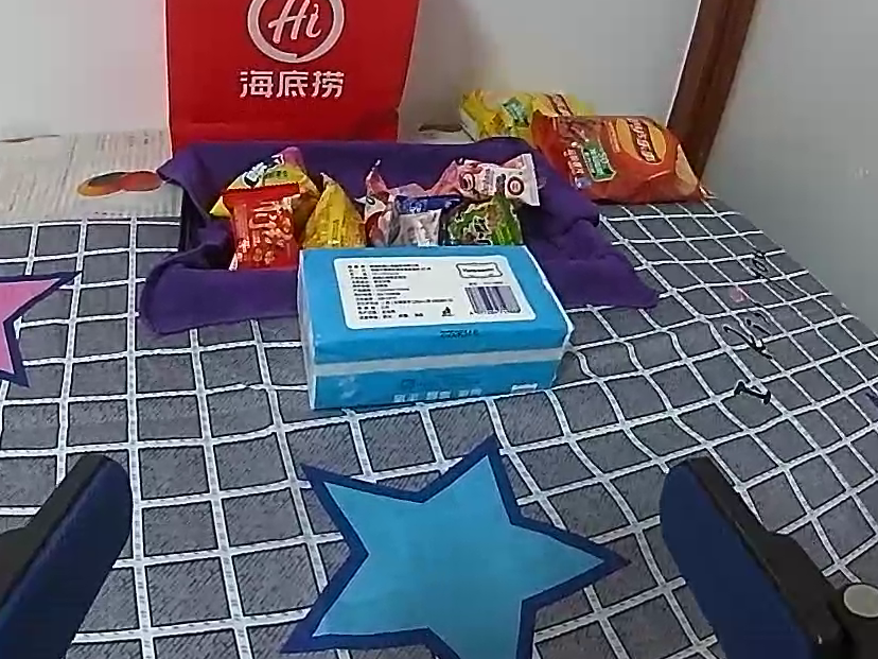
In terms of the image's left and right, which way does the orange chip bag located at 620,157 go to reach the blue box located at 432,325?
Answer: left
The blue box located at 432,325 is fixed in place; which horizontal direction should the red paper bag located at 297,9 be shifted to reach it?
Answer: right
To bring the red paper bag located at 297,9 to the yellow bag located at 509,109, should the robot move it toward the left or the right side of the image?
Answer: right
